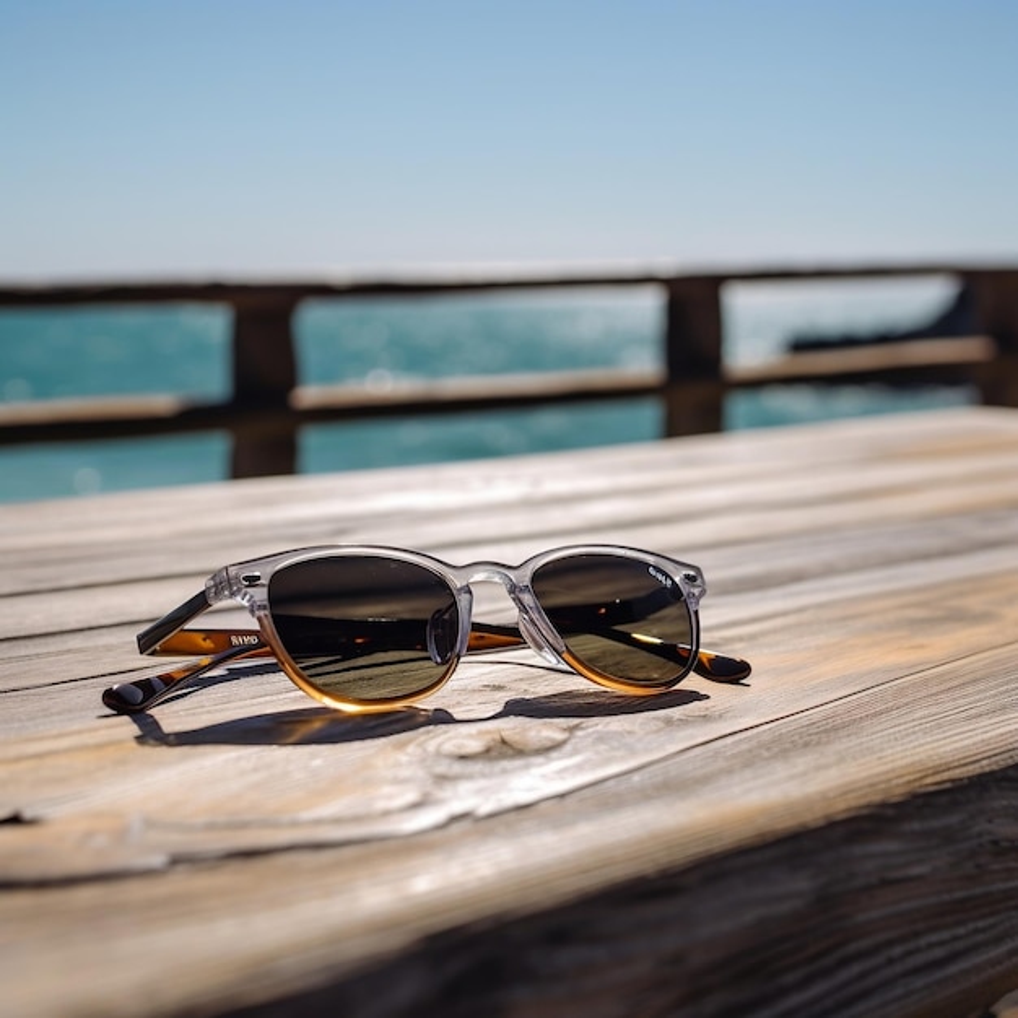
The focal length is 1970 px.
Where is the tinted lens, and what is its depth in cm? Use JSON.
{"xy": [366, 625], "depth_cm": 53.2}
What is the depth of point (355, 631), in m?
0.53
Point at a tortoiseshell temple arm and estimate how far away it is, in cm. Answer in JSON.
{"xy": [181, 648], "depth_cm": 57.6}
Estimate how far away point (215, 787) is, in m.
0.46
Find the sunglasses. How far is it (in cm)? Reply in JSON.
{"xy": [430, 623], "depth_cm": 53.8}
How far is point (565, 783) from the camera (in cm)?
46.2
